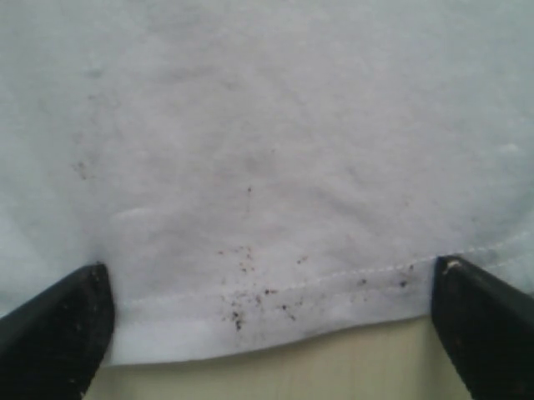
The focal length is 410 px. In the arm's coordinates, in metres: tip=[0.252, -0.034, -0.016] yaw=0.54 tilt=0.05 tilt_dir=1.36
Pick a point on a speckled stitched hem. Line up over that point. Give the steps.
Speckled stitched hem: pixel (275, 301)
Going straight down, the gripper lands at: (271, 285)
Gap right in the picture ≈ 0.002 m
Gap up in the picture ≈ -0.005 m
Picture right, in the arm's axes = (cos(yaw), sin(yaw)) = (cos(0.54), sin(0.54)) = (0.858, 0.514)
Picture up, in the arm's axes = (-sin(yaw), cos(yaw)) = (-0.514, 0.858)
Move = gap right · picture right + gap up · picture up = 0.002 · (0.858, 0.514) + (-0.005) · (-0.514, 0.858) = (0.004, -0.003) m
Goal = tip + move = (0.252, -0.034) + (0.004, -0.003) = (0.256, -0.037) m
Length of the move = √(0.004² + (-0.003)²) = 0.005 m
Already lined up (within 0.02 m)? 0.005 < 0.02, so yes
